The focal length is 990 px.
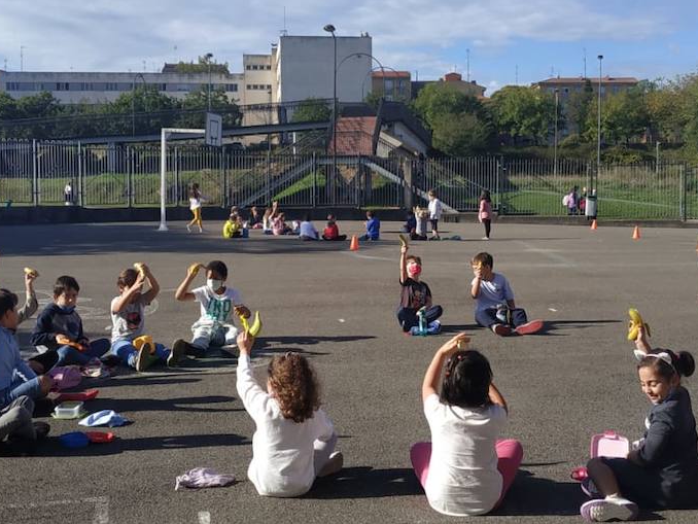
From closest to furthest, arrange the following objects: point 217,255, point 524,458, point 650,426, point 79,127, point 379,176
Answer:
point 650,426
point 524,458
point 217,255
point 379,176
point 79,127

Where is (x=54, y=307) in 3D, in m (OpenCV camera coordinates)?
(-2.88, 0.44, 9.87)

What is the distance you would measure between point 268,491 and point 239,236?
2437 centimetres

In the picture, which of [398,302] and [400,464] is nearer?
[400,464]

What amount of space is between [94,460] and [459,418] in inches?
110

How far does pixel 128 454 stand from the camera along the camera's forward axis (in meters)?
7.15

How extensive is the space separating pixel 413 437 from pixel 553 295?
29.1ft

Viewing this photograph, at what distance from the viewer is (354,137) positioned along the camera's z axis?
4963cm

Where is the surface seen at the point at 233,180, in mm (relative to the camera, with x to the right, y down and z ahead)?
(-4762, -3373, 41083)

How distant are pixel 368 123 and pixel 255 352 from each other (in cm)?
4186

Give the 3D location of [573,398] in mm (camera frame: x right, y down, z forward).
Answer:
(1997, 1213, 8725)

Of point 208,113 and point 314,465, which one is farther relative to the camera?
point 208,113

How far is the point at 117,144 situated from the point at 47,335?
3575 centimetres

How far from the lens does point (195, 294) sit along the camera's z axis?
11163mm

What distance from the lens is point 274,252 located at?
24.7 meters

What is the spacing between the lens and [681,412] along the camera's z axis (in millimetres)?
5809

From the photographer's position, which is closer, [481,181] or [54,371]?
[54,371]

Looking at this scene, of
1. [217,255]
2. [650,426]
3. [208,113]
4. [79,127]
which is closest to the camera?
[650,426]

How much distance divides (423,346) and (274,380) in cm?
552

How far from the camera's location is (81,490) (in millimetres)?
6373

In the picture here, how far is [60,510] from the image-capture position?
19.7 ft

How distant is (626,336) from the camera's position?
1190 cm

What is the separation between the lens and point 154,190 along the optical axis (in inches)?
1547
